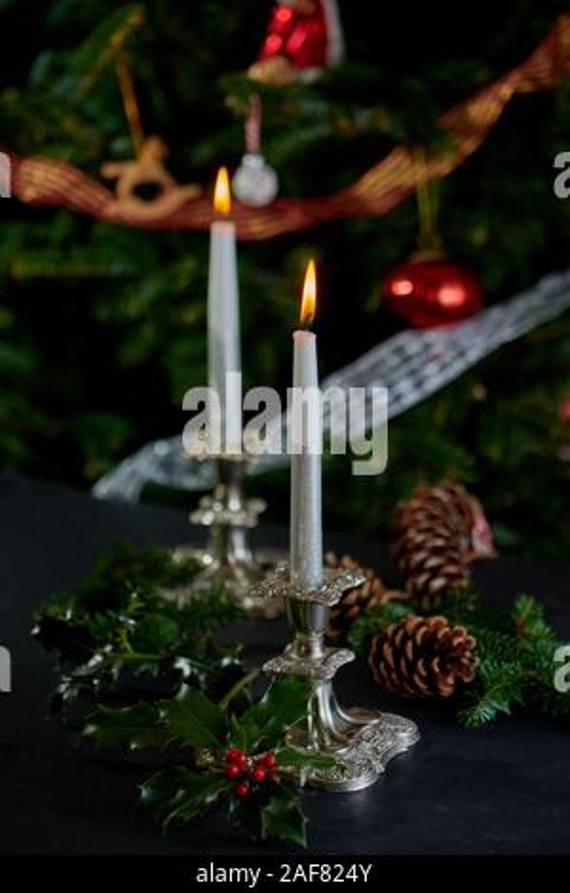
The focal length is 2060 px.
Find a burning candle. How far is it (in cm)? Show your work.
Location: (306, 451)
Edges: (306, 588), (310, 261)
Span in the image = √((310 − 306)² + (588 − 261)²) = 327 px
Real span ≈ 19.8 cm
Depth = focal length × real span ÷ span in the image = 2060 × 19.8 ÷ 327 = 124.7 cm
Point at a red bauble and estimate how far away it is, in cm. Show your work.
Location: (434, 291)
Edges: (382, 289), (481, 295)
Span in the image = √((481 − 382)² + (295 − 289)²) = 99 px
Real span ≈ 9.4 cm
Depth = focal length × real span ÷ span in the image = 2060 × 9.4 ÷ 99 = 195.6 cm
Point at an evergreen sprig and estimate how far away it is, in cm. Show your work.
Location: (219, 757)
Edges: (88, 724), (333, 764)
Span in the image = √((333 − 88)² + (764 − 724)²) = 248 px
Real span ≈ 14.8 cm
Depth = focal length × real span ÷ span in the image = 2060 × 14.8 ÷ 248 = 122.9 cm
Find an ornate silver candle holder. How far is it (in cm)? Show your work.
Location: (323, 711)
Edges: (285, 565), (363, 787)
Span in the image = √((363 − 285)² + (787 − 565)²) = 235 px
Real span ≈ 14.6 cm
Depth = focal length × real span ÷ span in the image = 2060 × 14.6 ÷ 235 = 128.0 cm
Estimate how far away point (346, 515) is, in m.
2.241
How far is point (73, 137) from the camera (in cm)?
221.8
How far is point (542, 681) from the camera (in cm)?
135.0
